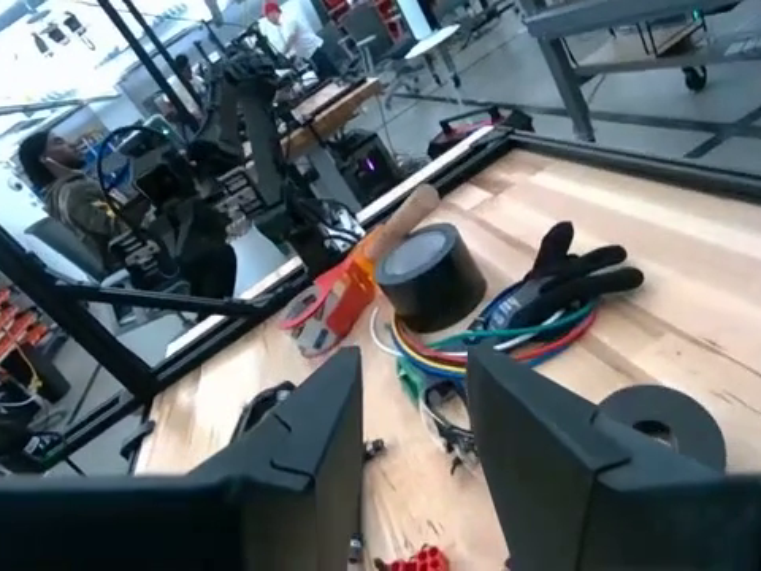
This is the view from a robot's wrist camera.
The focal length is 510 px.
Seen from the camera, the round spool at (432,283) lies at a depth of 0.528 m.
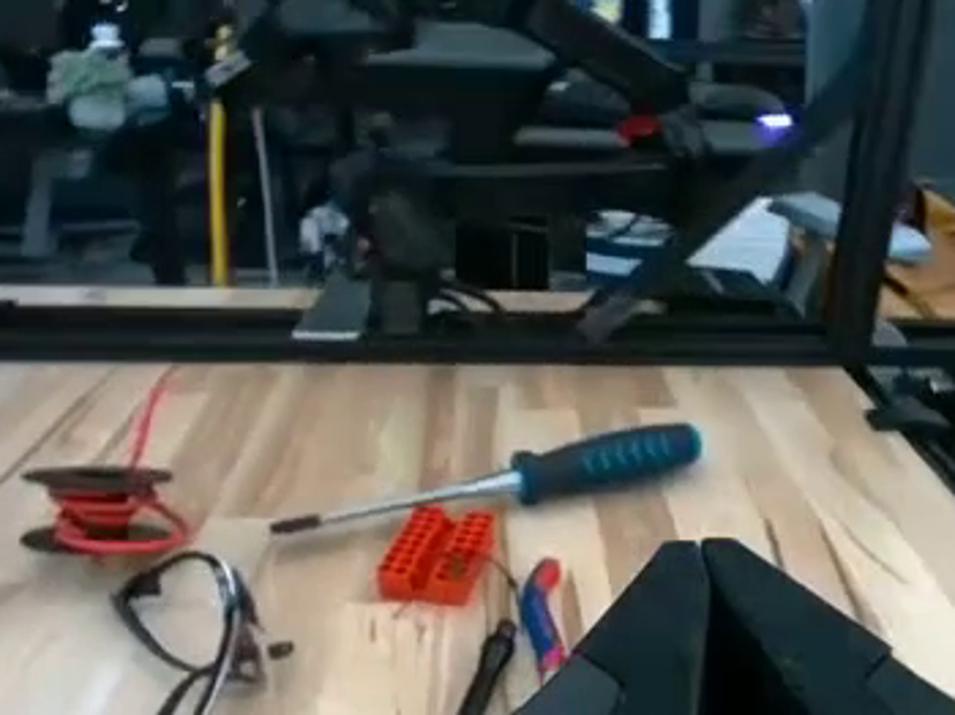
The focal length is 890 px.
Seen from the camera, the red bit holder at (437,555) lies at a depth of 0.467 m.
